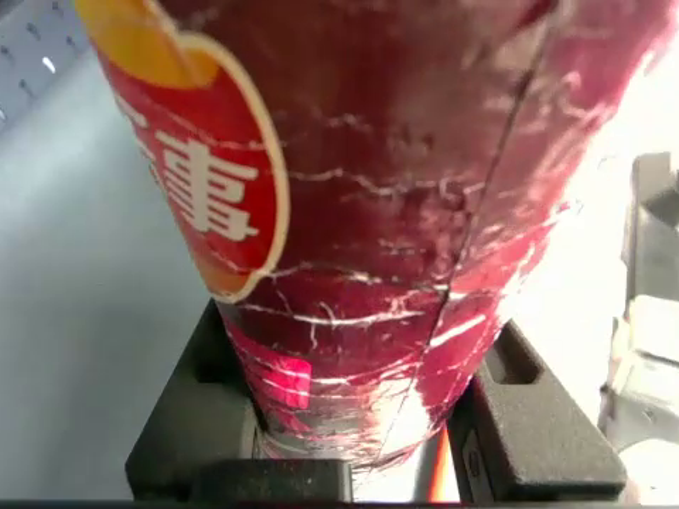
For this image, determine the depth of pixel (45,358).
22.3cm.
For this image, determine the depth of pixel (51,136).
28.9cm.
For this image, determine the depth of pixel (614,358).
37.7cm.
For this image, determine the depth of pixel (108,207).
26.7cm.
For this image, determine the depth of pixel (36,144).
28.5cm.
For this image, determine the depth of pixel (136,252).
25.5cm.
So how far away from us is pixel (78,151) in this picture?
28.5cm.
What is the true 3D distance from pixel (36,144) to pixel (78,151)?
2.8cm.
